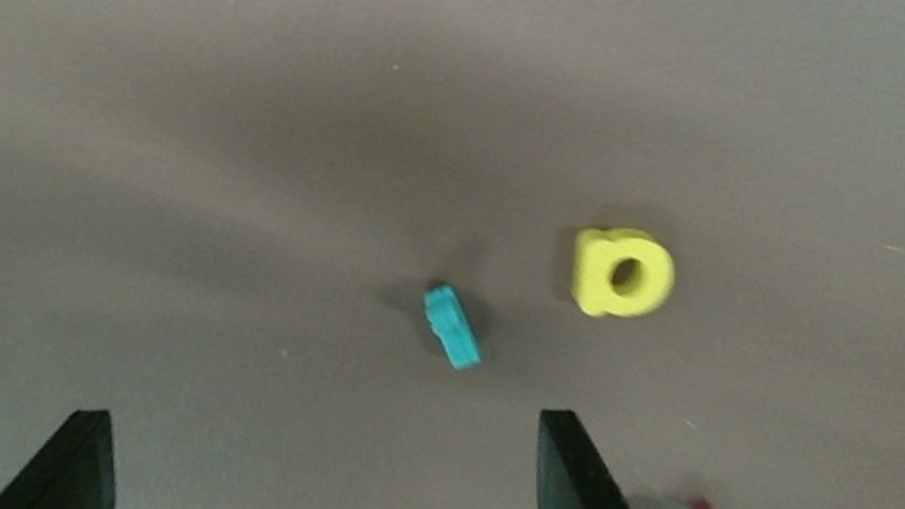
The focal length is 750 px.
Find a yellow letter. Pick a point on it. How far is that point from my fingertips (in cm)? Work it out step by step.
Where the fingertips would meet: pixel (326, 428), depth ≈ 16.4 cm
Yellow letter: pixel (625, 296), depth ≈ 20.7 cm
Forward = object depth - fingertip depth = 20.7 - 16.4 = 4.3 cm
Right of the fingertips ≈ 8.1 cm
Down from the fingertips ≈ -2.0 cm
Distance = √(forward² + right² + down²) = √(4.3² + 8.1² + (-2.0)²) = 9.4 cm
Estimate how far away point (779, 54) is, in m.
0.19
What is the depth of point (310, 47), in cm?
19.2
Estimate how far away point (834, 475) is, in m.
0.23
